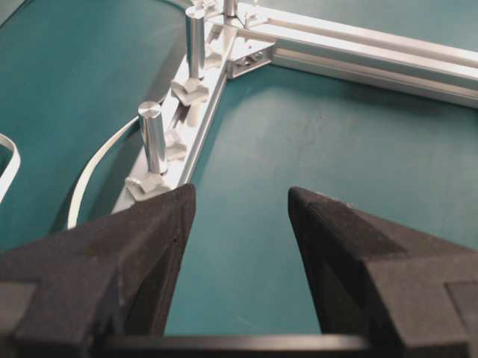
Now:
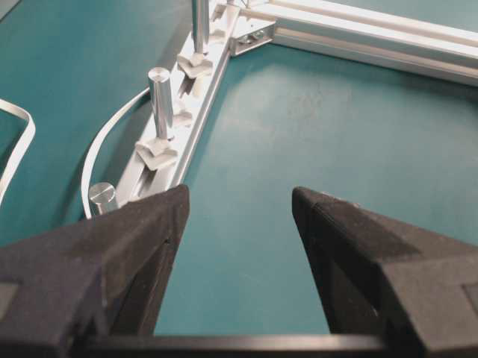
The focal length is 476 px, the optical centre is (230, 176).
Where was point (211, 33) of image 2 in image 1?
[207, 57]
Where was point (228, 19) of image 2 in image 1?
[225, 41]
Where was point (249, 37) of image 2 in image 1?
[247, 59]
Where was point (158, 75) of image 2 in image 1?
[149, 111]
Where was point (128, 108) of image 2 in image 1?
[116, 139]
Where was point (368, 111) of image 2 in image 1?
[372, 137]
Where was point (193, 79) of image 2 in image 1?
[188, 106]
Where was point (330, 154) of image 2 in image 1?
[333, 184]
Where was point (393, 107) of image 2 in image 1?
[398, 132]
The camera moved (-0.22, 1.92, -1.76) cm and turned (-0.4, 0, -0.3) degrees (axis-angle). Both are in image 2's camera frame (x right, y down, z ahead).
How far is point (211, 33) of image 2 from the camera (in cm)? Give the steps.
In image 1: (207, 57)
Lens distortion: small
Corrected for the turn = (207, 57) rotated by (0.4, 0, 0.3) degrees = (208, 53)
Disparity in y = 53 − 33 = 20 px
Pixels from centre = 53 − 176 = -123 px
Depth = (focal length × move down − pixels from centre × move ahead) / disparity = (476 × 1.92 − (-123) × (-1.76)) / 20 = (913.92 − 216.48) / 20 = 697.44 / 20 = 34.9 cm
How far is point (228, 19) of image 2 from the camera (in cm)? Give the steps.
In image 1: (225, 41)
Lens distortion: small
Corrected for the turn = (225, 41) rotated by (0.4, 0, 0.3) degrees = (226, 37)
Disparity in y = 37 − 19 = 18 px
Pixels from centre = 37 − 176 = -139 px
Depth = (focal length × move down − pixels from centre × move ahead) / disparity = (476 × 1.92 − (-139) × (-1.76)) / 18 = (913.92 − 244.64) / 18 = 669.28 / 18 = 37.2 cm
